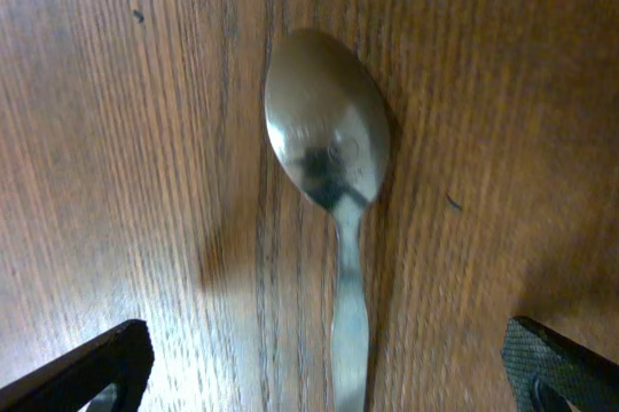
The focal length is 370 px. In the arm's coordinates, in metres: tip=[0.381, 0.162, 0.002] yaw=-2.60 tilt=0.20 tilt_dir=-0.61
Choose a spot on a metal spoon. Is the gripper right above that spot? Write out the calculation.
Metal spoon: pixel (324, 109)
Spot straight below the gripper: (330, 312)
Error right in the image ≈ -0.001 m
Error up in the image ≈ 0.057 m
Image right, in the arm's axes = (cos(yaw), sin(yaw)) = (cos(-2.60), sin(-2.60)) = (-0.857, -0.516)
Image up, in the arm's axes = (-sin(yaw), cos(yaw)) = (0.516, -0.857)
Move = error right · image right + error up · image up = -0.001 · (-0.857, -0.516) + 0.057 · (0.516, -0.857) = (0.030, -0.048) m
Goal = tip + move = (0.381, 0.162) + (0.030, -0.048) = (0.411, 0.114) m
Length of the move = √(0.030² + (-0.048)²) = 0.057 m
Lined up (within 0.02 m)? 0.057 ≥ 0.02, so no
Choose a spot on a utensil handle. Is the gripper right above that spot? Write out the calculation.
Utensil handle: pixel (350, 326)
Spot straight below the gripper: (330, 312)
Error right in the image ≈ 0.006 m
Error up in the image ≈ -0.005 m
Image right, in the arm's axes = (cos(yaw), sin(yaw)) = (cos(-2.60), sin(-2.60)) = (-0.857, -0.516)
Image up, in the arm's axes = (-sin(yaw), cos(yaw)) = (0.516, -0.857)
Move = error right · image right + error up · image up = 0.006 · (-0.857, -0.516) + (-0.005) · (0.516, -0.857) = (-0.008, 0.001) m
Goal = tip + move = (0.381, 0.162) + (-0.008, 0.001) = (0.373, 0.163) m
Length of the move = √((-0.008)² + 0.001²) = 0.008 m
Lined up (within 0.02 m)? 0.008 < 0.02, so yes
